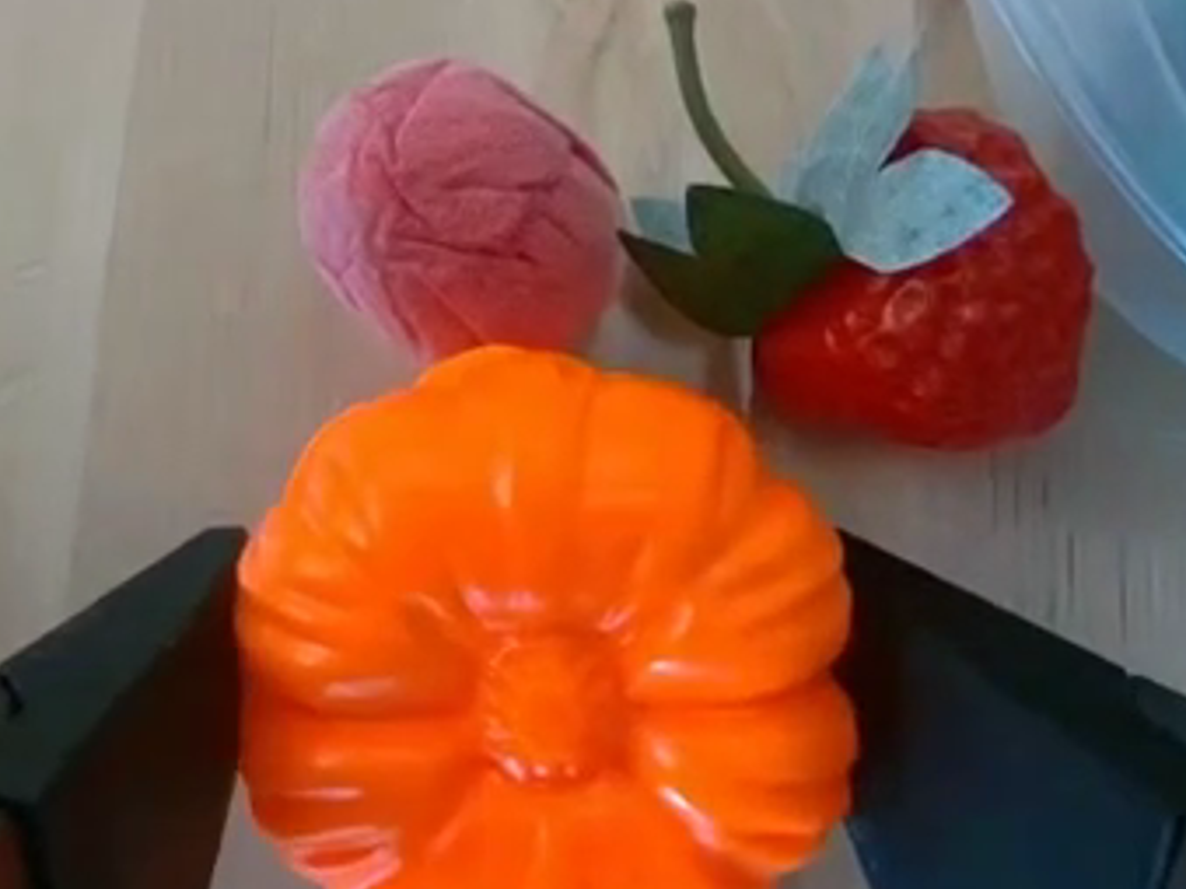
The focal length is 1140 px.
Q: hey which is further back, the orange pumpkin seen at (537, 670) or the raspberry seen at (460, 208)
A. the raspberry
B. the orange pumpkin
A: A
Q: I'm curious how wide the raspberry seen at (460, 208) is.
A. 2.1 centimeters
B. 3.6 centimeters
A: B
